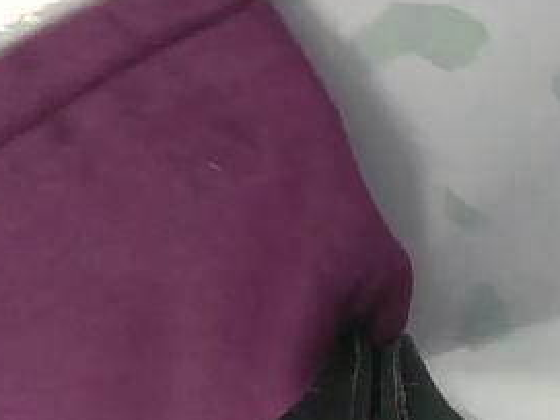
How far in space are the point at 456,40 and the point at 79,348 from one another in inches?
3.62

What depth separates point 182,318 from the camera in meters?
0.148

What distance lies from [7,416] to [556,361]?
113 millimetres

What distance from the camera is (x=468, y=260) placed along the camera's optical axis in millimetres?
134

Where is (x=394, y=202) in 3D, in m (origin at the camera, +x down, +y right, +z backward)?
(-0.001, 0.019, -0.131)

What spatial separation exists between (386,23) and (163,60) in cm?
3.4

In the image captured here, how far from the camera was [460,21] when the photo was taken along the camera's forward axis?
0.111m

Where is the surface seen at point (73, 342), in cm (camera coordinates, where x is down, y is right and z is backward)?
(2.5, -3.9, -15.8)

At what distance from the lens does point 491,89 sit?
4.55 inches

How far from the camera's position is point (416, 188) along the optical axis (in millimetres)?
128

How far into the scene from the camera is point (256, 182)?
0.427 feet

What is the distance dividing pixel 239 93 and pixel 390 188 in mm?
28

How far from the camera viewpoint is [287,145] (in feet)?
0.413

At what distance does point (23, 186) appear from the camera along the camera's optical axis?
0.142 metres

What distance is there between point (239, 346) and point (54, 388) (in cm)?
4.3

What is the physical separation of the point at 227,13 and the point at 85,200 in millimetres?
42

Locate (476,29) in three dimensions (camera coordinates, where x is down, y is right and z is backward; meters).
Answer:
(-0.025, 0.027, -0.111)

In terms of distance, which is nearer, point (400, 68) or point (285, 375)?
point (400, 68)

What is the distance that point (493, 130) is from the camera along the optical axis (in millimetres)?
119

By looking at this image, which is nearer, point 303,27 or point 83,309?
point 303,27
